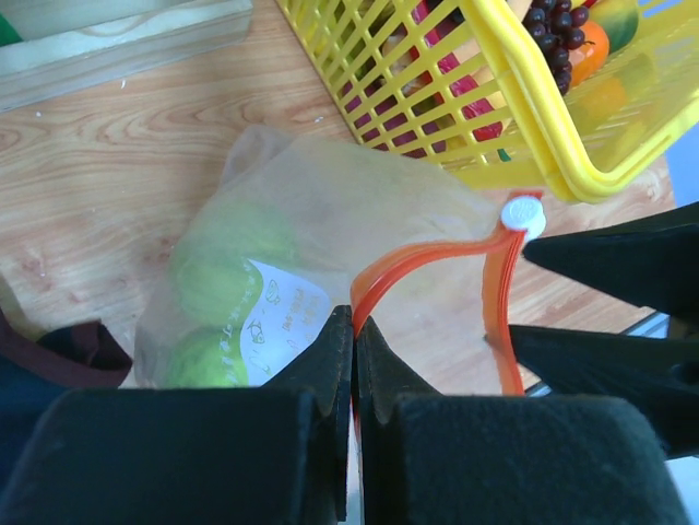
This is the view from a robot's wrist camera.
pixel column 522, row 96 observed depth = 208 mm.
3D distance between pixel column 458, row 270 and pixel column 9, row 398 = 395 mm.
viewer distance to pixel column 572, row 135 = 202 mm.
distance from camera to pixel column 9, row 398 = 265 mm.
distance from camera to pixel column 537, row 363 = 184 mm.
camera-to-pixel column 545, row 248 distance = 218 mm.
sensor-to-pixel column 458, row 270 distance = 468 mm.
pixel column 201, row 162 camera range = 362 mm.
